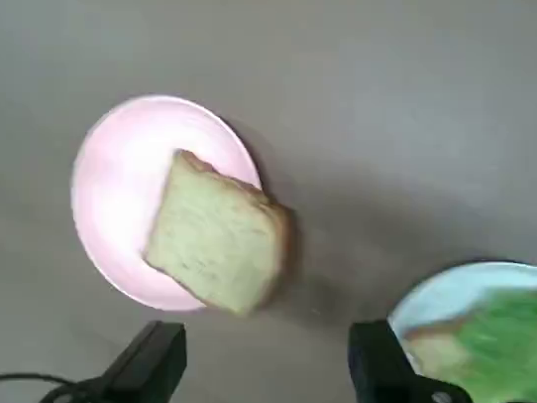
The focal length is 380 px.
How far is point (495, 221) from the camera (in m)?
0.31
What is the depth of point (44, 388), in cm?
45.3
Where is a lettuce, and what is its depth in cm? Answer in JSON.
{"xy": [530, 347], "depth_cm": 27.5}
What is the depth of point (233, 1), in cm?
34.3
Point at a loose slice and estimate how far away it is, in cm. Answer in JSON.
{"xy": [218, 245], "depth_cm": 32.5}
